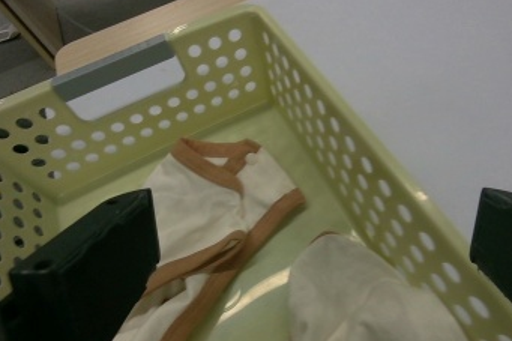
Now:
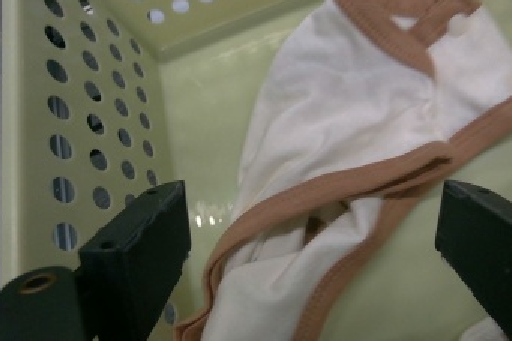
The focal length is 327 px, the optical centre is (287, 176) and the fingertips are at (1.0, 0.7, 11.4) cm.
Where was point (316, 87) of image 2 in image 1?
[163, 208]
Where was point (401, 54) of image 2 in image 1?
[218, 180]
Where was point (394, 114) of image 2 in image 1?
[215, 218]
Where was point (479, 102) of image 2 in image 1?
[266, 203]
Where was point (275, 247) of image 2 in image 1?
[134, 323]
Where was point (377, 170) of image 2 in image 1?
[199, 255]
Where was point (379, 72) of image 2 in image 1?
[206, 193]
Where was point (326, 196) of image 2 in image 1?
[164, 280]
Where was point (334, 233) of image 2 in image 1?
[172, 302]
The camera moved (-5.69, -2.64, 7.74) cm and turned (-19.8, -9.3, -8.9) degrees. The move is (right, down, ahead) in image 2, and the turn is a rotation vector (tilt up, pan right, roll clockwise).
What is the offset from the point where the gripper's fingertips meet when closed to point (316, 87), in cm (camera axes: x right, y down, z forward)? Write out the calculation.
Same point in image 1: (163, 208)
Lens distortion: small
Without the rotation = (163, 208) rotated by (19.8, 9.3, 8.9) degrees = (223, 79)
Disparity in x = 223 - 316 = -93 px
Pixels from centre = 223 - 287 = -64 px
Depth = (focal length * move right - pixels from centre * move ahead) / disparity = (327 * (-5.69) - (-64) * 7.74) / (-93) = (-1860.63 - (-495.36)) / (-93) = -1365.27 / (-93) = 14.7 cm
Right of the camera = (x - centre x) * depth / focal length = (316 - 287) * 14.7 / 327 = 1.3 cm
Down from the camera = (y - centre y) * depth / focal length = (87 - 176) * 14.7 / 327 = -4.0 cm
From the fingertips = (right, down, depth) - fingertips = (1.3, -4.0, 14.7) - (1.0, 0.7, 11.4) = (0.3, -4.7, 3.3) cm
Between the fingers? no
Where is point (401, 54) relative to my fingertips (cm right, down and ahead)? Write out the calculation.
Same point in image 1: (218, 180)
Lens distortion: small
Without the rotation = (218, 180) rotated by (19.8, 9.3, 8.9) degrees = (279, 57)
Disparity in x = 279 - 401 = -122 px
Pixels from centre = 279 - 287 = -8 px
Depth = (focal length * move right - pixels from centre * move ahead) / disparity = (327 * (-5.69) - (-8) * 7.74) / (-122) = (-1860.63 - (-61.92)) / (-122) = -1798.71 / (-122) = 14.7 cm
Right of the camera = (x - centre x) * depth / focal length = (401 - 287) * 14.7 / 327 = 5.1 cm
Down from the camera = (y - centre y) * depth / focal length = (54 - 176) * 14.7 / 327 = -5.5 cm
From the fingertips = (right, down, depth) - fingertips = (5.1, -5.5, 14.7) - (1.0, 0.7, 11.4) = (4.1, -6.2, 3.3) cm
Between the fingers? no
